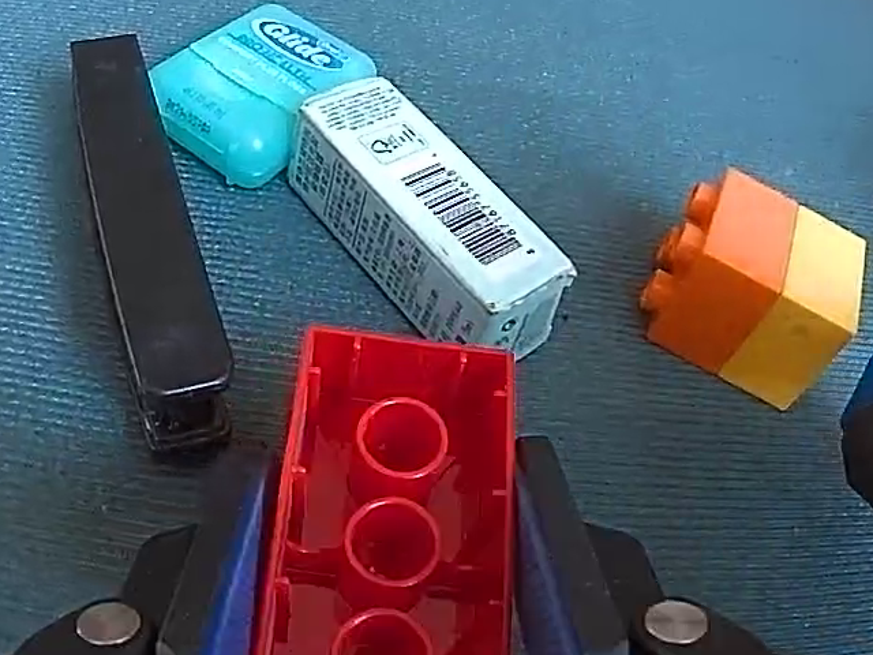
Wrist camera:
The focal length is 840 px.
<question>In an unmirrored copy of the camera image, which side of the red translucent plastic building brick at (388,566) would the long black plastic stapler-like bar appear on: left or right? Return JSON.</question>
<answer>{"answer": "left"}</answer>
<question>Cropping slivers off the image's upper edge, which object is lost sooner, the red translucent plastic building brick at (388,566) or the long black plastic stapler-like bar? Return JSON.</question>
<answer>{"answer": "the long black plastic stapler-like bar"}</answer>
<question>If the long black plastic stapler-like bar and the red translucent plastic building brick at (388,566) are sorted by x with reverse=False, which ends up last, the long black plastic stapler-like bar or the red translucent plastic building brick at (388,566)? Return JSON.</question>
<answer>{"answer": "the red translucent plastic building brick"}</answer>
